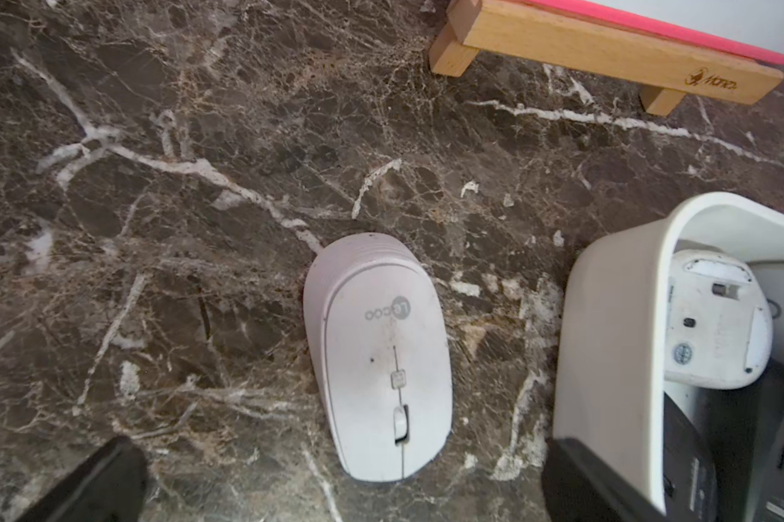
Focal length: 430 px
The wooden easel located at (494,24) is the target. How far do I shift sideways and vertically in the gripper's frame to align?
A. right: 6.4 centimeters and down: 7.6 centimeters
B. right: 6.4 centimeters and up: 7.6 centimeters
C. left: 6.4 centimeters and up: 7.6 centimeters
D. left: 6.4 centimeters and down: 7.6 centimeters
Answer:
B
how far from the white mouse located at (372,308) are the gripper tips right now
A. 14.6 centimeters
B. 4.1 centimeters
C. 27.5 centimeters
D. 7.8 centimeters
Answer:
D
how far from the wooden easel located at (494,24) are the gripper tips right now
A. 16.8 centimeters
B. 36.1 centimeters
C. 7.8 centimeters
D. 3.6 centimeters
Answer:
A
